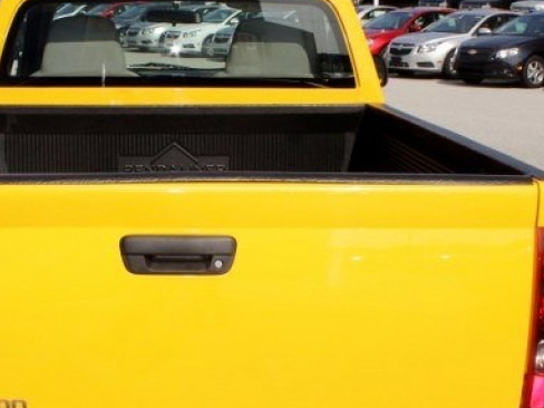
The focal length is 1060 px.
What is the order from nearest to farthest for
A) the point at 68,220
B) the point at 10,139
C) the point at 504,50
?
the point at 68,220
the point at 10,139
the point at 504,50

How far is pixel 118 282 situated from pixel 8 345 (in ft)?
1.06

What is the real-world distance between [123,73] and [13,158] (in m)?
0.66

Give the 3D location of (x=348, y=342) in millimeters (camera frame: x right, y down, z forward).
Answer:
(194, 355, 2717)

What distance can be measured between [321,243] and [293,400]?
0.42m

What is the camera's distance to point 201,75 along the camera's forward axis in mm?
4810

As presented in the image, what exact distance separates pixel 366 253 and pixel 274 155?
6.56ft

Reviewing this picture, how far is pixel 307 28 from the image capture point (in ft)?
16.1

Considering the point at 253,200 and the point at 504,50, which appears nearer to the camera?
the point at 253,200

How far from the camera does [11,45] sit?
4.65 meters

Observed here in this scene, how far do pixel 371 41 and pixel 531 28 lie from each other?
15.6ft

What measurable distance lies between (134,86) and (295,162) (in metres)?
0.79

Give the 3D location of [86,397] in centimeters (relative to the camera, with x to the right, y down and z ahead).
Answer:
(-47, 50, 267)

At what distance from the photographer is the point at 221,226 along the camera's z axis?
2.64 m

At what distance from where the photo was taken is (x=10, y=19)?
4608 mm

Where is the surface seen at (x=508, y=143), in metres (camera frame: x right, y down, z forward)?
(3.07, -0.78, 14.22)

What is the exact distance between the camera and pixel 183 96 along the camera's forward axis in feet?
15.3

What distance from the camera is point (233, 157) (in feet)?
15.2

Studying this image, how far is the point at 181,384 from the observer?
8.79 ft

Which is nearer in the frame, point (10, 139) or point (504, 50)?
point (10, 139)

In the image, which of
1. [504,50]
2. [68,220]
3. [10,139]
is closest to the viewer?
[68,220]

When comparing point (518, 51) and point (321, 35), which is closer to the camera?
point (321, 35)

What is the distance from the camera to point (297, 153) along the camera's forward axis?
4663 mm
